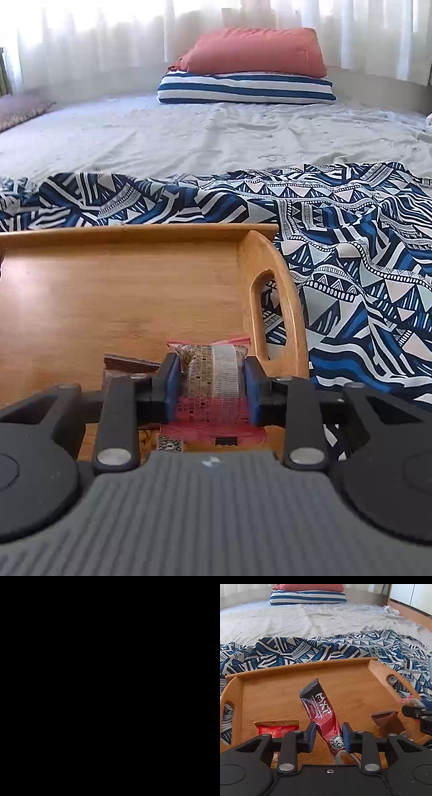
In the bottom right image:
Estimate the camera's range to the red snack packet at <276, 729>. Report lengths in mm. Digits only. 176
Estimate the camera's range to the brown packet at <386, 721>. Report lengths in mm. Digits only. 214
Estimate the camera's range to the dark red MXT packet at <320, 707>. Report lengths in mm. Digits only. 164
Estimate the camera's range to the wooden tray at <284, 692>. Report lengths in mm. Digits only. 268
